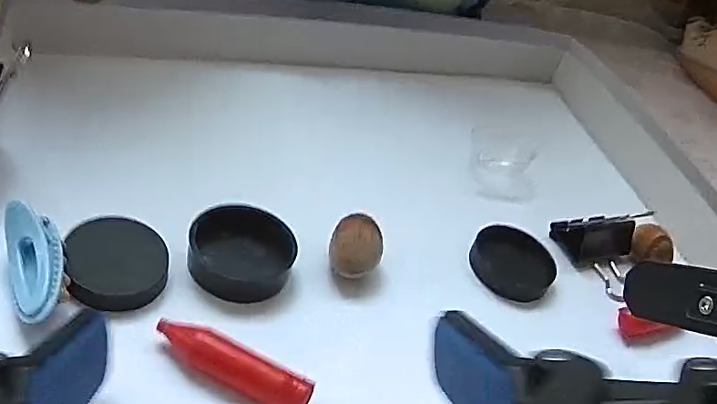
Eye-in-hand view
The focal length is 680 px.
Prompt: The blue clip is where the white tray at column 280, row 20 needs to go. Does it have to move closer to the camera or farther from the camera?
Response: Closer

Prompt: which direction does the red pointed cap at column 235, row 381 need to be dragged to reach the nut, right or left?
Response: Right

Prompt: in terms of distance from the camera, is the nut farther or closer than the white tray at column 280, row 20?
Response: Closer

Prompt: Measured against the white tray at column 280, row 20, does the blue clip sit left or right in the frame?
Response: Left

